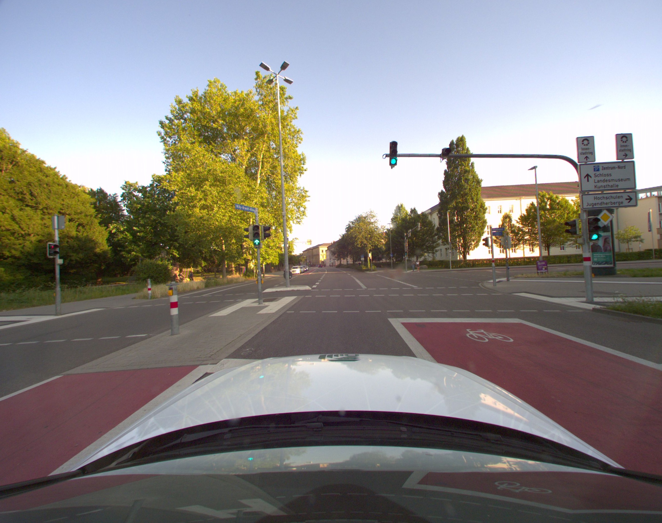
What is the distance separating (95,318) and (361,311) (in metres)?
10.3

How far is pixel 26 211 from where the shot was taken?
80.8 feet

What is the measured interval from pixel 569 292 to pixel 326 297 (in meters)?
10.6

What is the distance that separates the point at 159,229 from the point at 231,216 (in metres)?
25.4

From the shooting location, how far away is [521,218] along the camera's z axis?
42.5m

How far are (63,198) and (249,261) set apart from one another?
20.9m

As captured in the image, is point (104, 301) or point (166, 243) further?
point (166, 243)

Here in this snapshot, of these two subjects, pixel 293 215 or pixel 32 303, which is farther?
pixel 293 215

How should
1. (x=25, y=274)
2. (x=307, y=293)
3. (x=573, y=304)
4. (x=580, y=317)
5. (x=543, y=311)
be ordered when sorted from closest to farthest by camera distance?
(x=580, y=317), (x=543, y=311), (x=573, y=304), (x=307, y=293), (x=25, y=274)

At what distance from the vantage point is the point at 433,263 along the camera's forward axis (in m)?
42.3

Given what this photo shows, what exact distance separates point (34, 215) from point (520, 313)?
1615 inches

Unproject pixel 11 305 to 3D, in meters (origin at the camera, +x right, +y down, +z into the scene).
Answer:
(-17.27, 2.38, 13.20)

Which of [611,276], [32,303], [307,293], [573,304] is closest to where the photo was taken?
[573,304]

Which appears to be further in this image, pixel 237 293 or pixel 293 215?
pixel 293 215

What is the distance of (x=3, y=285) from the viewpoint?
2276cm

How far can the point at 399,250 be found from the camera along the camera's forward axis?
4709 cm

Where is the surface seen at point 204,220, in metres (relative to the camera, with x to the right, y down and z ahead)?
(-12.96, -3.88, 24.40)

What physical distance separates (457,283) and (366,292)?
8.34m

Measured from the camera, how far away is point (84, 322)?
342 inches

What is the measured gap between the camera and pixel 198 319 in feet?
26.1

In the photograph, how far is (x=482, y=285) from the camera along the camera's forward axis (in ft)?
52.3

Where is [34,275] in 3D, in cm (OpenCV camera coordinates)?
(-3187, 162, 2617)

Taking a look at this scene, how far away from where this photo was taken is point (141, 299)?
15706 millimetres
